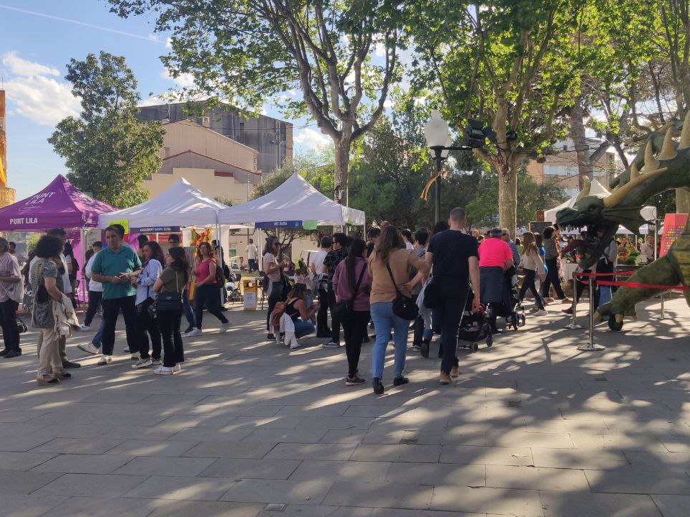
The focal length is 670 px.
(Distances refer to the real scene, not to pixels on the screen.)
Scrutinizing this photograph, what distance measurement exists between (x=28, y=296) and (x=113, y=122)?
27971 mm

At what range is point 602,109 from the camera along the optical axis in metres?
26.2

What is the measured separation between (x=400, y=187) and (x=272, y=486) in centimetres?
3471

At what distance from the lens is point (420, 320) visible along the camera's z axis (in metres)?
9.35

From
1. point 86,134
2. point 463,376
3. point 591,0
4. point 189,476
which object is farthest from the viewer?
point 86,134

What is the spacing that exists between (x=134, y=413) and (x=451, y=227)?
3.68 metres

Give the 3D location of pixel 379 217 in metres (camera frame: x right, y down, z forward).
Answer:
(1.99, -2.35, 38.25)

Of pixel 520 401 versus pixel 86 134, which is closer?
pixel 520 401

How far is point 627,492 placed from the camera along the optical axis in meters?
3.87

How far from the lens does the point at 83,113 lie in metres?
33.7

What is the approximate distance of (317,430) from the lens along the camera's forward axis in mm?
5414

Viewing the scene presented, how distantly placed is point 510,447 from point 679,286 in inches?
246

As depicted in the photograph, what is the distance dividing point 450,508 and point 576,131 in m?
30.7

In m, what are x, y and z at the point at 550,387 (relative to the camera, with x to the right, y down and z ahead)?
(2.07, 1.30, 6.73)

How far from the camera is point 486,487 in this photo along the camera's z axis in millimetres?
4002

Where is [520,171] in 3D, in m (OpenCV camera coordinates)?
(11.41, -5.67, 43.51)

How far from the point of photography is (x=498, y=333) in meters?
10.8

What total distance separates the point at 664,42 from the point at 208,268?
16.8 m

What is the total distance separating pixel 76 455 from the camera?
5013 mm

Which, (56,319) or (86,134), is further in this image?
(86,134)

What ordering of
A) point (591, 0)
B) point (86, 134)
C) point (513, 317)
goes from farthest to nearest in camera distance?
point (86, 134) > point (591, 0) > point (513, 317)

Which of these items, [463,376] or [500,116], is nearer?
[463,376]

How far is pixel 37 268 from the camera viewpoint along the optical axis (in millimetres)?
7623
